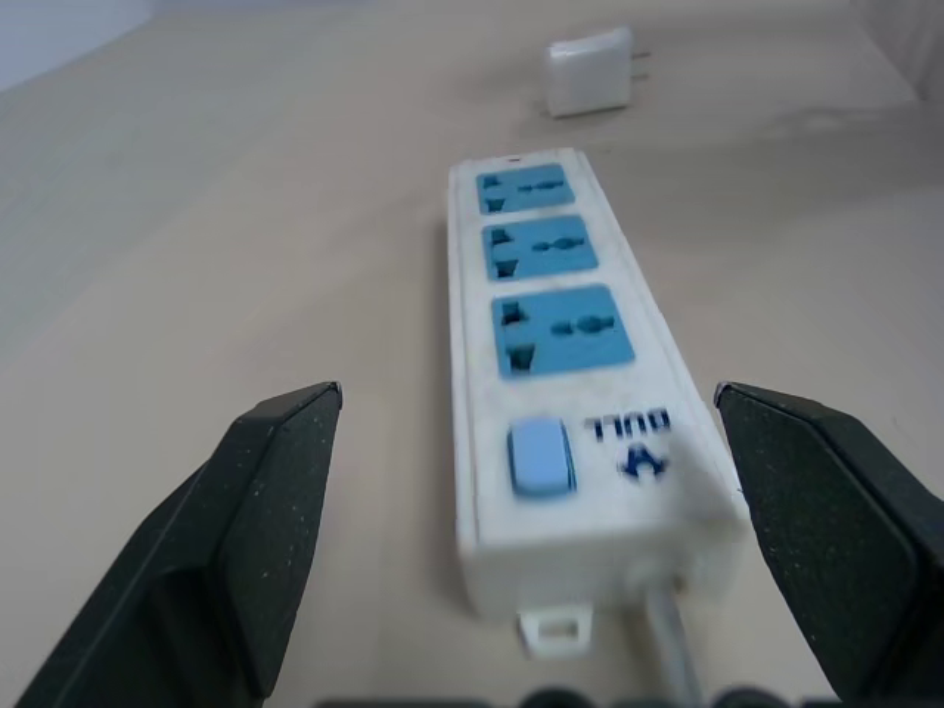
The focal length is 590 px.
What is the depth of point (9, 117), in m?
0.507
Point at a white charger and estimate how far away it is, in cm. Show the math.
Pixel: (592, 74)
Edge pixels: (544, 80), (632, 65)
Size in the image = sqrt((632 - 544)^2 + (80 - 65)^2) = 89 px
True size: about 4.8 cm
Distance = focal length * true size / size in the image = 590 * 4.8 / 89 = 31.8 cm
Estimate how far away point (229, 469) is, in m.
0.068
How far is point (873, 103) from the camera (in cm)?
30.2
